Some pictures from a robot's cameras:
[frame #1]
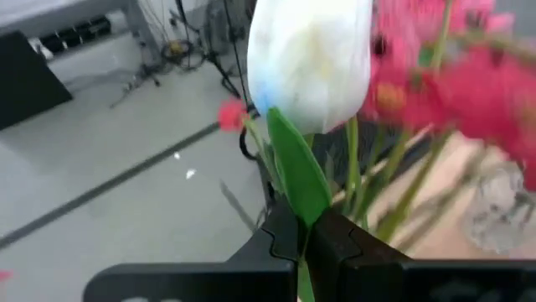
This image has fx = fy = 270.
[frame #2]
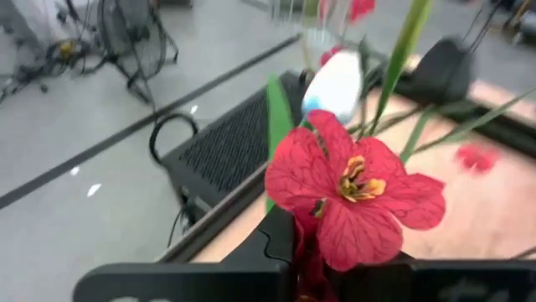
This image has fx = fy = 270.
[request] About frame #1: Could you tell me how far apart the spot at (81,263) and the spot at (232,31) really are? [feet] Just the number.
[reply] 4.9
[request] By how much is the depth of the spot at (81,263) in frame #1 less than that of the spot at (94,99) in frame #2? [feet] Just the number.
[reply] 1.6
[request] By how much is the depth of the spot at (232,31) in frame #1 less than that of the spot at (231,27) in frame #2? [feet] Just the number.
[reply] 2.3
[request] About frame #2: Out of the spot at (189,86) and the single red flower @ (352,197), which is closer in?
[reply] single red flower @ (352,197)
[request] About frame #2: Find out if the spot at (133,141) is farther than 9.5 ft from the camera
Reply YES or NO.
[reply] NO
